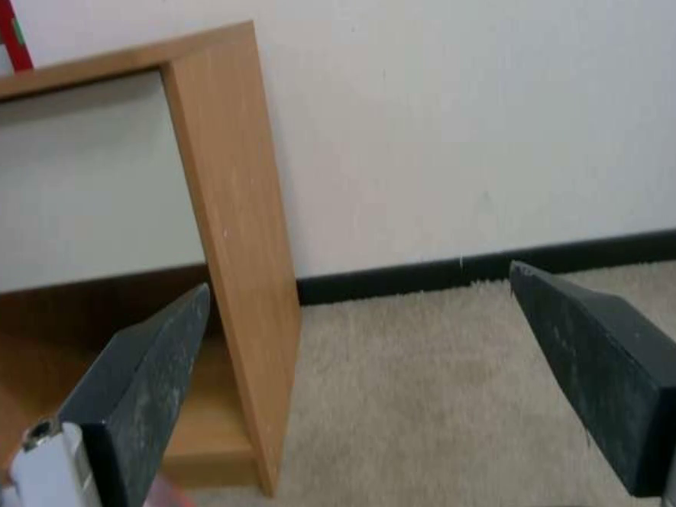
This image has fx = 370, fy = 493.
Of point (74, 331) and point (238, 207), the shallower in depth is point (238, 207).
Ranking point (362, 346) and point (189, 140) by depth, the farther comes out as point (362, 346).
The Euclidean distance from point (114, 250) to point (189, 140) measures 14.0 centimeters.
